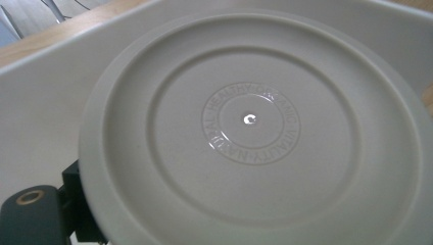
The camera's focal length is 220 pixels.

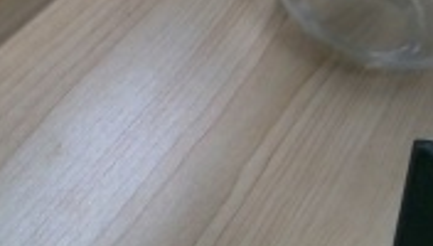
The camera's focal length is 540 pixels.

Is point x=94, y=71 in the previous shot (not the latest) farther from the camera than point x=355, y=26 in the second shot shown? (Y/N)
N.
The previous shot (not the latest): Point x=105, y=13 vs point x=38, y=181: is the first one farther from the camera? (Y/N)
Y.
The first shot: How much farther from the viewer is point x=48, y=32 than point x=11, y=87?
19.5cm.
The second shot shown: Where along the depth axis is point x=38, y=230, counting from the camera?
15.8cm.
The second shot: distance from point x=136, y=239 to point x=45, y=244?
2.8cm.
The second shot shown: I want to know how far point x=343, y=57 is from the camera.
22.2cm.
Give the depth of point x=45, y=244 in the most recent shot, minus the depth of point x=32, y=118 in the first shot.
4.6cm.
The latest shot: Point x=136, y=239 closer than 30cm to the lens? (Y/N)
Y.
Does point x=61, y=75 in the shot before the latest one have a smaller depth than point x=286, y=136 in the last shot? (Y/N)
Y.
